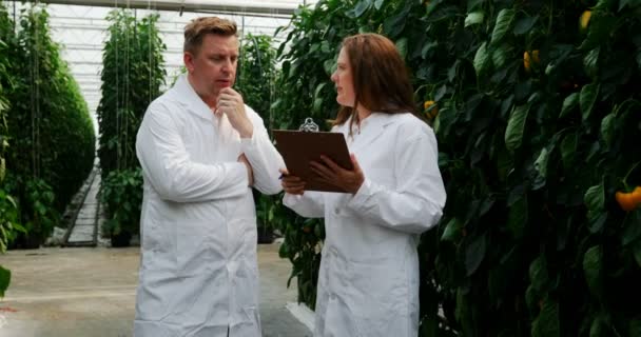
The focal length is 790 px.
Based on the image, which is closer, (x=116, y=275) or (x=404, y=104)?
(x=404, y=104)

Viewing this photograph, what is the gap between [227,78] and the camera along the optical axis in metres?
2.13

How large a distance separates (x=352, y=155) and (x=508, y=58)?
20.8 inches

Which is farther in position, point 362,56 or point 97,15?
point 97,15

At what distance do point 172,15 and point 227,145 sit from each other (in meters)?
11.5

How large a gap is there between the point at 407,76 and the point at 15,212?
10.4 feet

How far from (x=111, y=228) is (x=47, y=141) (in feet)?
3.88

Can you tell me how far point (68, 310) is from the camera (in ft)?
16.5

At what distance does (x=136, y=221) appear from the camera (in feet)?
28.4

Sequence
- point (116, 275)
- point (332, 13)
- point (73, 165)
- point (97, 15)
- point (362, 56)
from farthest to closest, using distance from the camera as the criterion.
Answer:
point (97, 15) > point (73, 165) > point (116, 275) > point (332, 13) > point (362, 56)

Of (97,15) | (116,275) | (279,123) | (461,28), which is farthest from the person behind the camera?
(97,15)

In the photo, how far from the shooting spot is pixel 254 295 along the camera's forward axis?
7.12 ft

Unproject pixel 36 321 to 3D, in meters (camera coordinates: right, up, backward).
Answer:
(-1.69, -0.91, -4.69)

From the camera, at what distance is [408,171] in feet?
6.09

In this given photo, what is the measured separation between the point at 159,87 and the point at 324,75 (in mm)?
6645

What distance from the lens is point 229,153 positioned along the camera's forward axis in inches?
86.4

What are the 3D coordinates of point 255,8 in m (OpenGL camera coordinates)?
(-0.65, 1.61, -7.96)

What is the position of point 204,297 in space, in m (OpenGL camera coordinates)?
(-0.31, -0.34, -2.06)

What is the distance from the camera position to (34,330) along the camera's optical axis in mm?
4484

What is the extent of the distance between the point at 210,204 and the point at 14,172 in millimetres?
6793

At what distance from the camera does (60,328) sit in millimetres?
4562

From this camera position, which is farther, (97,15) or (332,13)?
(97,15)

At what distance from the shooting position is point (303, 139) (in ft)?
5.82
